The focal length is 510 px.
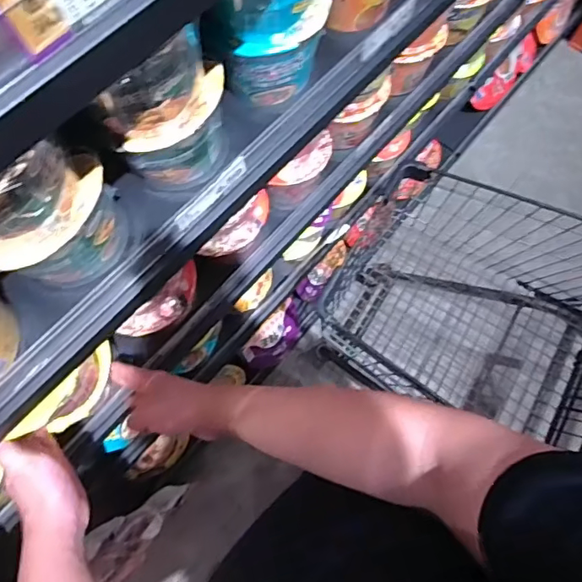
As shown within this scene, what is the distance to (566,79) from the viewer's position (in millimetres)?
1478

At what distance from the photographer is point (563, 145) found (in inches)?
61.32

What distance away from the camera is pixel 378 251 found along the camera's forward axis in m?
1.141

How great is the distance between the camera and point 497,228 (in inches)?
34.66

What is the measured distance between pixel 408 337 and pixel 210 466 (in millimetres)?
573

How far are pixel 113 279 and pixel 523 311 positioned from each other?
83.2cm

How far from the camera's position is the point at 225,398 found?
52.7cm

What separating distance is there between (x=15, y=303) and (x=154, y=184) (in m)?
0.171

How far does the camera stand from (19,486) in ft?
1.660

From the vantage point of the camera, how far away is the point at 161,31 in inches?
11.06

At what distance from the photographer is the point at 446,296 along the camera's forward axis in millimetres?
1078

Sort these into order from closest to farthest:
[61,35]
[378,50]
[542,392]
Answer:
[61,35]
[378,50]
[542,392]

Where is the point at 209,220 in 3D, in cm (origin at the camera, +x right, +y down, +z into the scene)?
(-8.2, -7.5, 51.5)

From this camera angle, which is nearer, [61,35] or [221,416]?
[61,35]

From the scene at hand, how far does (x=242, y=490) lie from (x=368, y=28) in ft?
3.527

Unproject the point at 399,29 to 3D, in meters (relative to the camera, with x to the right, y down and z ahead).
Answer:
(0.127, -0.304, 0.546)

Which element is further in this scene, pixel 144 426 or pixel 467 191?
pixel 467 191

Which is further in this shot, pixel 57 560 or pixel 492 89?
pixel 492 89

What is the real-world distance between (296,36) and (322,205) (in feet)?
1.219

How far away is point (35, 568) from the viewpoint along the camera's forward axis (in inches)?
18.96

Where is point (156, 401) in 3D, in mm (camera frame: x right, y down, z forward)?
(-139, 111, 556)

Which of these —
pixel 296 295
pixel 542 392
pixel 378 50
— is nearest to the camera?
pixel 378 50

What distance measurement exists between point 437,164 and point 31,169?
1.144m
